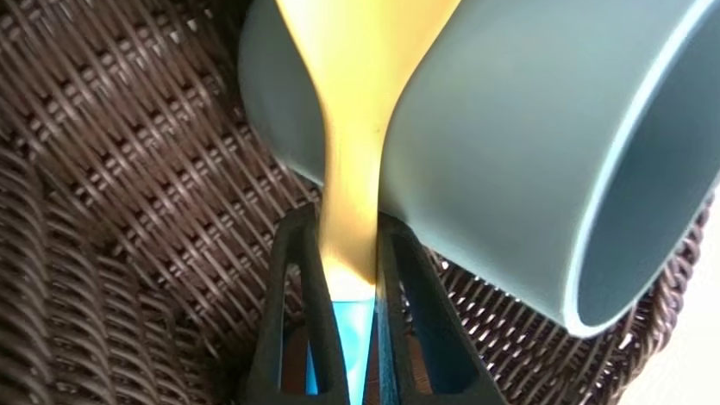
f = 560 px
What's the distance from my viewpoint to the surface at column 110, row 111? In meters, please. 0.141 meters
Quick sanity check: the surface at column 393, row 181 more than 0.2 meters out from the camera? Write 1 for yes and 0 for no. 0
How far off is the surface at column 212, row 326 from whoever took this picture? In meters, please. 0.189 meters
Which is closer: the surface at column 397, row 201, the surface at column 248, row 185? the surface at column 397, row 201
